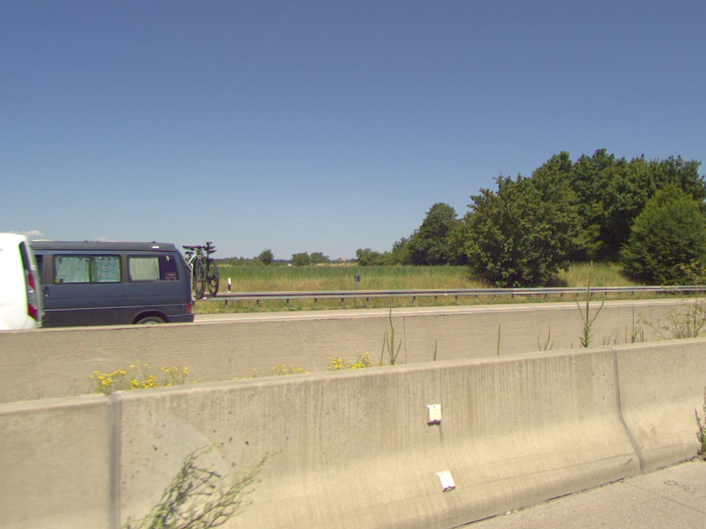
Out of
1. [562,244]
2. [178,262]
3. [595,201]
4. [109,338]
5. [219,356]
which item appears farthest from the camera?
[595,201]

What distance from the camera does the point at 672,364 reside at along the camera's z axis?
473cm

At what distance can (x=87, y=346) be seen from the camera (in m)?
4.42

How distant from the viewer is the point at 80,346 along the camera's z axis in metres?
4.38

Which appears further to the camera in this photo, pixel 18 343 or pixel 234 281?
pixel 234 281

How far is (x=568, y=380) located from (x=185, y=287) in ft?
16.0

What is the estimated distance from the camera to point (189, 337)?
191 inches

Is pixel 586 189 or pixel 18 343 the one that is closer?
pixel 18 343

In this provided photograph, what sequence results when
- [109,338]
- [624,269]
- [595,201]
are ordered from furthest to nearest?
[595,201], [624,269], [109,338]

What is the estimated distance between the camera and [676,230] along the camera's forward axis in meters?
44.3

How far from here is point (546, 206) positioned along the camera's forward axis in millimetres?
37191

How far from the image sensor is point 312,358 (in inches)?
215

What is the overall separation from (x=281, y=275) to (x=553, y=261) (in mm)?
30865

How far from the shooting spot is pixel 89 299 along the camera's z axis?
6.61 meters

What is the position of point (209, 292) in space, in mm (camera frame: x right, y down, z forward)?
(-1879, 355, 7375)

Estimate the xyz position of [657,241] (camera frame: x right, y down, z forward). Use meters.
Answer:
(23.46, -1.75, 44.07)

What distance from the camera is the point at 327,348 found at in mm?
5553

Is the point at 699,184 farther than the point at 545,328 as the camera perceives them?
Yes

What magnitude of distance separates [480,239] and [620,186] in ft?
117

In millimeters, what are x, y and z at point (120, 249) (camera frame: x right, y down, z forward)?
(-2870, -175, 6907)

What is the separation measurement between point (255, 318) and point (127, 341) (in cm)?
113

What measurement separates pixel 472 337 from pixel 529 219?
109 ft

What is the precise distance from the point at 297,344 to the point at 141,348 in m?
1.44
